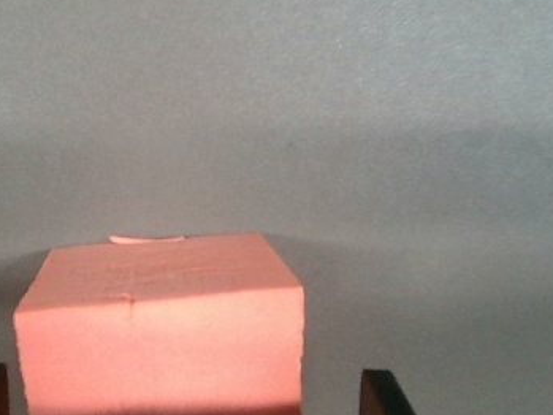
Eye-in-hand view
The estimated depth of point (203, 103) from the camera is 18 cm.
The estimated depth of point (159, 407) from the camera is 13 cm.
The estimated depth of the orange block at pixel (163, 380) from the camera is 13 cm.
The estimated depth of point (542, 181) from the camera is 20 cm.
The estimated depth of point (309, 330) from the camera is 19 cm.
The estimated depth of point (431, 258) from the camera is 20 cm.
